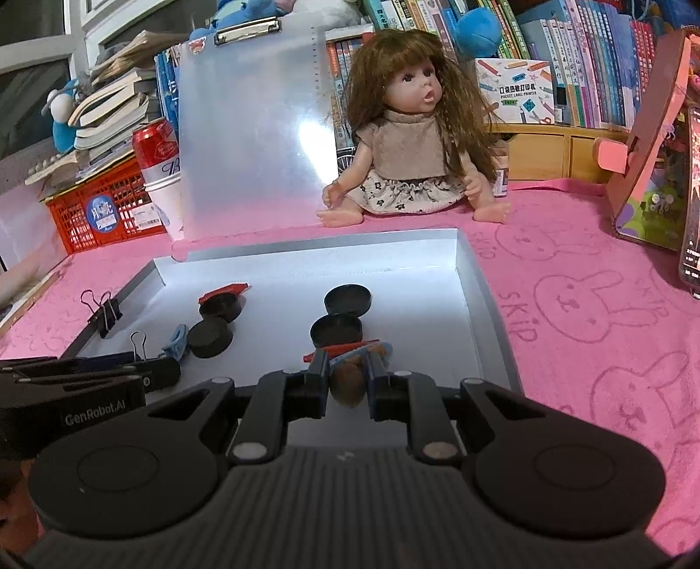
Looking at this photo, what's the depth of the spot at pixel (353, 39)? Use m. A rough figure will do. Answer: 0.36 metres.
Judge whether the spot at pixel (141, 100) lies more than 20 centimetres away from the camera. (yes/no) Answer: Yes.
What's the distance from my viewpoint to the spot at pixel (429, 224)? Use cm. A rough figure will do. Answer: 34 centimetres.
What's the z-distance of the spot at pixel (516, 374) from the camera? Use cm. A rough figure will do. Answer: 12 centimetres.
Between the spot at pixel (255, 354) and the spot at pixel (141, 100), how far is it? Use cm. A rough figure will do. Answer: 46 centimetres.
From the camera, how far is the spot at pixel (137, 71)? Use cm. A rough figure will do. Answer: 36 centimetres.
